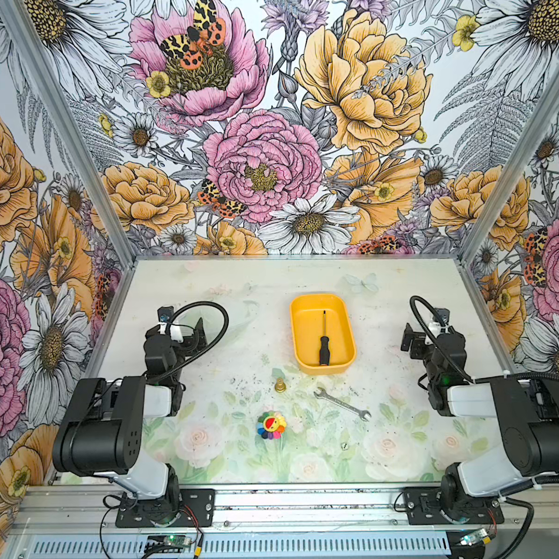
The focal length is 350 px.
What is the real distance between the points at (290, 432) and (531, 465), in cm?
51.7
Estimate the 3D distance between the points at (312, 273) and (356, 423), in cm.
51.8
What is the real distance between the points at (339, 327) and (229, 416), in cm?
40.4
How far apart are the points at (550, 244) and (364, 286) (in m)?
0.501
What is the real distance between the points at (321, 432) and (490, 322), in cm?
67.1
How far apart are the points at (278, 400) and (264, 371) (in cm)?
9.0
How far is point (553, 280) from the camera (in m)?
0.882
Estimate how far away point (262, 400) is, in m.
0.914
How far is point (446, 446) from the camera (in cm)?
84.1
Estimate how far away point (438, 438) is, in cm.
85.0
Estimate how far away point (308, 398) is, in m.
0.915
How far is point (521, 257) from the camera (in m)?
1.002
